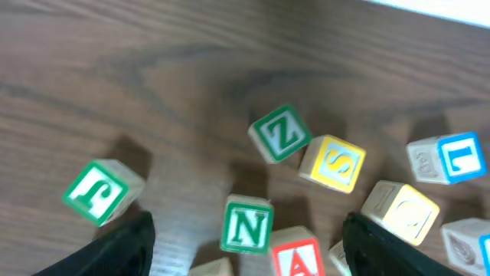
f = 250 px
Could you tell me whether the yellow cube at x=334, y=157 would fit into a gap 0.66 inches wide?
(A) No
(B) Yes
A
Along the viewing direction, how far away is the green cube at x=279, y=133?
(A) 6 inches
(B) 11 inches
A
